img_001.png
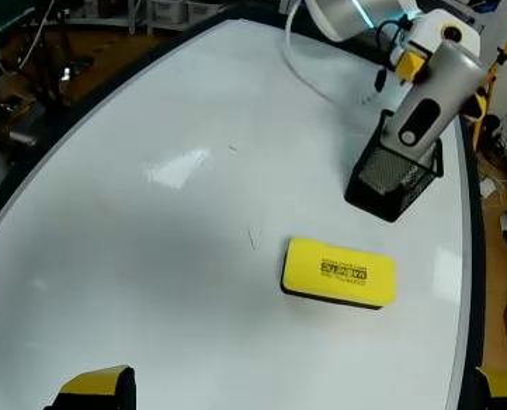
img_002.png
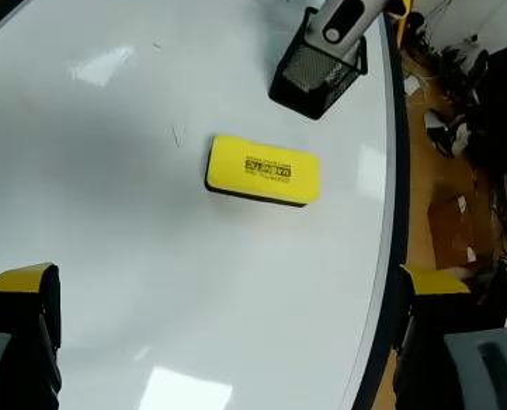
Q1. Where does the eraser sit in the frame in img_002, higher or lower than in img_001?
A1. higher

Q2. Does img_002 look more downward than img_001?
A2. yes

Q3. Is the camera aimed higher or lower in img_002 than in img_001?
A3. lower

